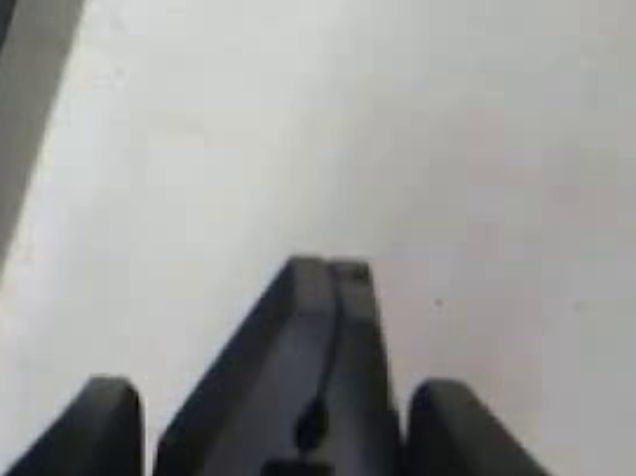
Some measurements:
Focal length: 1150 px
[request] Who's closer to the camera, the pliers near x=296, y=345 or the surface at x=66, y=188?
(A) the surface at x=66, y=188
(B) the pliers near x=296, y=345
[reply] B
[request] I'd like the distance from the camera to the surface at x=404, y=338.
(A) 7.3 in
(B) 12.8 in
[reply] A
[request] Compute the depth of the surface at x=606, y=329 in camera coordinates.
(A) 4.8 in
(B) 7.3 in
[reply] B
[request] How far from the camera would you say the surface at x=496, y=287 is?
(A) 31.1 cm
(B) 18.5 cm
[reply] B
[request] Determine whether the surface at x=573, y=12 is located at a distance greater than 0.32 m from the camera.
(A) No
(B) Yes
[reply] A
